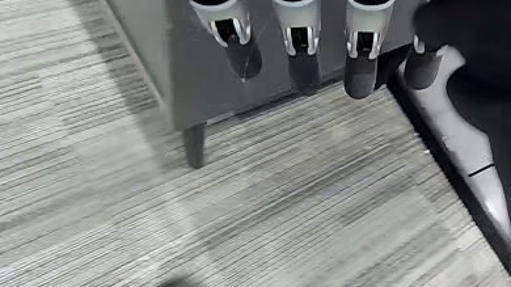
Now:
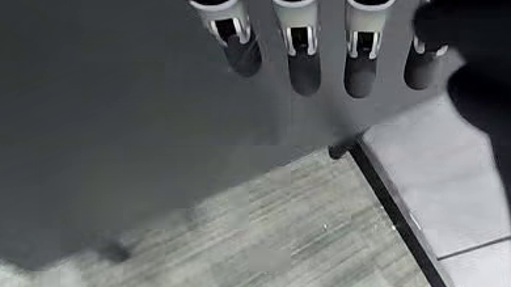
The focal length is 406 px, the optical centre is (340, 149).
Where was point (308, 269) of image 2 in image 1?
[355, 182]
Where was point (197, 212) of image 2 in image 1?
[257, 129]
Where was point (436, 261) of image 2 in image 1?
[467, 177]
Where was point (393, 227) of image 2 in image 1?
[427, 150]
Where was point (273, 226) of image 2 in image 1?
[321, 143]
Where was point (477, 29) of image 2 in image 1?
on the gripper
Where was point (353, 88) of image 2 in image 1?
on the gripper
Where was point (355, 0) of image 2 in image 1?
on the gripper
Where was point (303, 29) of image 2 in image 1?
on the gripper
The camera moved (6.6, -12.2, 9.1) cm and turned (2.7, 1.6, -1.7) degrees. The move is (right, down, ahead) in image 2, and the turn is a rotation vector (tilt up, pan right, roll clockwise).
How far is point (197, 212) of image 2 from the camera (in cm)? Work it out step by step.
Match in image 1: (257, 129)
Lens distortion: small
Without the rotation = (257, 129) rotated by (-2.7, -1.6, 1.7) degrees = (246, 145)
Disparity in y = 145 - 212 = -67 px
Pixels from centre = 145 - 149 = -4 px
Depth = (focal length · move down - pixels from centre · move ahead) / disparity = (406 · (-12.2) - (-4) · 9.1) / (-67) = (-4953.2 - (-36.4)) / (-67) = -4916.8 / (-67) = 73.4 cm
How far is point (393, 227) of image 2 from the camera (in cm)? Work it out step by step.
Match in image 1: (427, 150)
Lens distortion: small
Without the rotation = (427, 150) rotated by (-2.7, -1.6, 1.7) degrees = (415, 171)
Disparity in y = 171 - 227 = -56 px
Pixels from centre = 171 - 149 = 22 px
Depth = (focal length · move down - pixels from centre · move ahead) / disparity = (406 · (-12.2) - 22 · 9.1) / (-56) = (-4953.2 - 200.2) / (-56) = -5153.4 / (-56) = 92.0 cm
